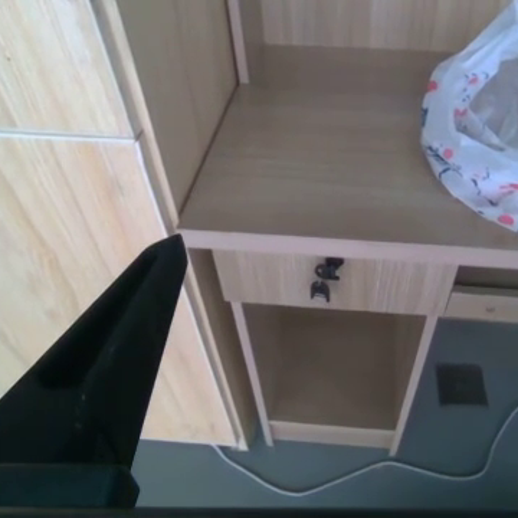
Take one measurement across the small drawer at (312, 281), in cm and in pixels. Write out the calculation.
True size ≈ 28.5 cm
Endpoints: (219, 275), (449, 290)
Size in pixels = √((449 - 219)² + (290 - 275)²) = 230 px
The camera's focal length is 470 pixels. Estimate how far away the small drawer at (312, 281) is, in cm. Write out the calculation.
Distance from the camera = focal length · true size / size in pixels = 470 · 28.5 / 230 = 58.2 cm
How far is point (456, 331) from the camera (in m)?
1.188
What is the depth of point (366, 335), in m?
1.070
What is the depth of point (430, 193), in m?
0.561
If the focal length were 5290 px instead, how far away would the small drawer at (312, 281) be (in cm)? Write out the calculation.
Distance from the camera = focal length · true size / size in pixels = 5290 · 28.5 / 230 = 655.5 cm
